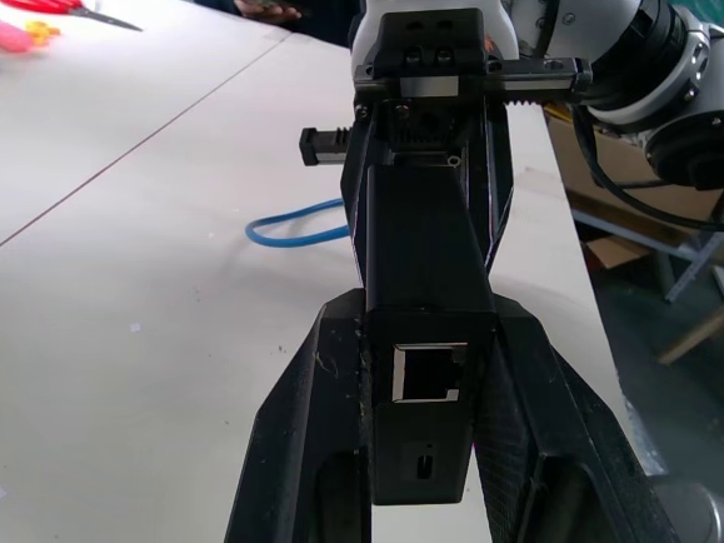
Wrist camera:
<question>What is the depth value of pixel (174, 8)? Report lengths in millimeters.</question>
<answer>Approximately 663mm</answer>
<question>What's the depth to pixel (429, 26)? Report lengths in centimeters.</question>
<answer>Approximately 14.4cm</answer>
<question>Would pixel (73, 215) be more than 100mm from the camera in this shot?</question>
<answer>Yes</answer>
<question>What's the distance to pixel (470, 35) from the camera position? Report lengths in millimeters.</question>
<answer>Approximately 140mm</answer>
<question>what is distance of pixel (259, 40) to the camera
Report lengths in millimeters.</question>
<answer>Approximately 651mm</answer>
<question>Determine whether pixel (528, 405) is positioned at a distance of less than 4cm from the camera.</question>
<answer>No</answer>
